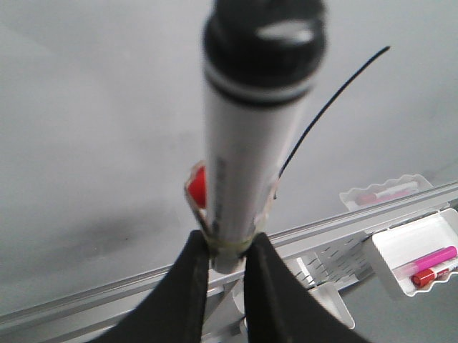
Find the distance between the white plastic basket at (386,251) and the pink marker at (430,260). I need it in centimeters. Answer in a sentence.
In the real scene, the white plastic basket at (386,251) and the pink marker at (430,260) are separated by 7.4 cm, point to point.
